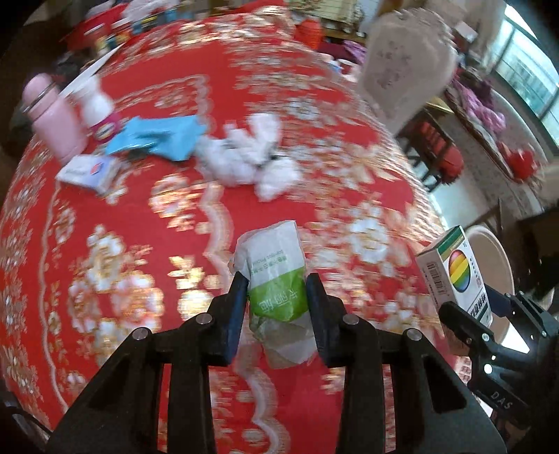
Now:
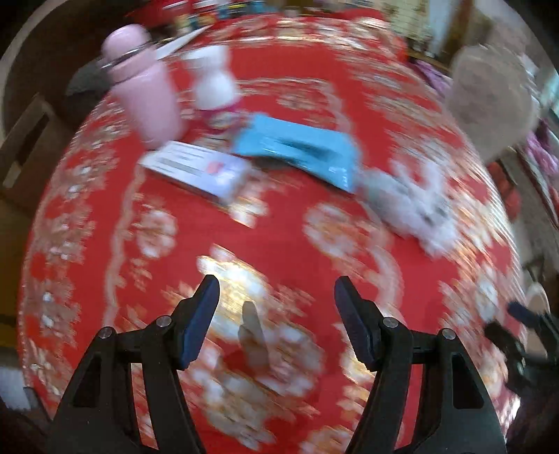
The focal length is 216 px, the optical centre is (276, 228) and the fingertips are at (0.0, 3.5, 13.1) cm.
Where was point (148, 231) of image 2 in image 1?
[61, 225]
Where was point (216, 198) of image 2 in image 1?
[97, 190]
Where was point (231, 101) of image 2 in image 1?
[108, 115]
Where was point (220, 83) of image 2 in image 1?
[99, 104]
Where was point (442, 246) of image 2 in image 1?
[277, 187]
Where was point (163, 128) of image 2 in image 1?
[69, 147]
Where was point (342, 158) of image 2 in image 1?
[181, 135]
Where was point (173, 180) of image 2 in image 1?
[75, 184]
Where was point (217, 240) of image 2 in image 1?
[97, 220]
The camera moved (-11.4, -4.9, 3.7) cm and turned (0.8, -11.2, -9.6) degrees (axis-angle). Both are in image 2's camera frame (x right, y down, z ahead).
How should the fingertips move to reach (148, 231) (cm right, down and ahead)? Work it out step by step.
Match in image 1: (61, 225)
Lens distortion: too large to triangulate
Depth by eye ≈ 19.7 cm
Right of the camera ≈ -13.3 cm
Down from the camera ≈ 0.3 cm
From the fingertips = (right, down, depth) - fingertips = (-13.3, 0.3, 19.7) - (0.0, 3.5, 13.1) = (-13.3, -3.2, 6.6) cm
Between the fingers? no
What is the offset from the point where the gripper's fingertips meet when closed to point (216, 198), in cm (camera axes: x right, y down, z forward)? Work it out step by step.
Match in image 1: (97, 190)
Lens distortion: too large to triangulate
Depth by eye ≈ 19.7 cm
Right of the camera = (x - centre x) × depth / focal length = (216 - 276) × 19.7 / 216 = -5.5 cm
Down from the camera = (y - centre y) × depth / focal length = (198 - 228) × 19.7 / 216 = -2.7 cm
From the fingertips = (right, down, depth) - fingertips = (-5.5, -2.7, 19.7) - (0.0, 3.5, 13.1) = (-5.5, -6.2, 6.6) cm
Between the fingers? no
